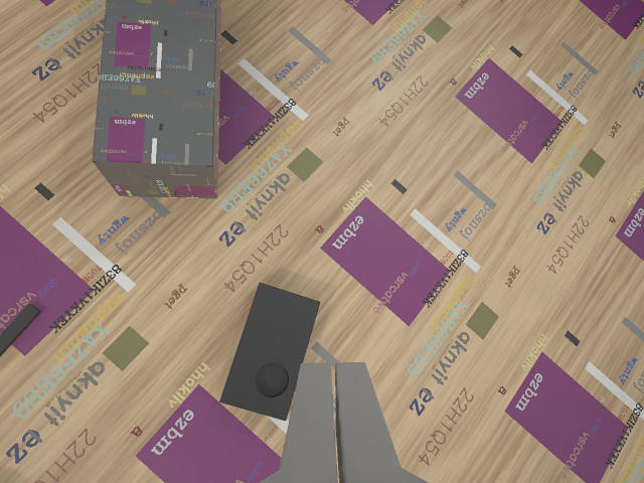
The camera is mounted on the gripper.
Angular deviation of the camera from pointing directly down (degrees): 17°
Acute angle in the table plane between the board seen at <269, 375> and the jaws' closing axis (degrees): 73°
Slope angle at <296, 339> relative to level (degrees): 0°
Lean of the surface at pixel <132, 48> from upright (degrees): 90°
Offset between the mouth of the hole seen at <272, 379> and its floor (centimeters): 0.7 centimeters
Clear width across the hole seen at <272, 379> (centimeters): 2.2 centimeters
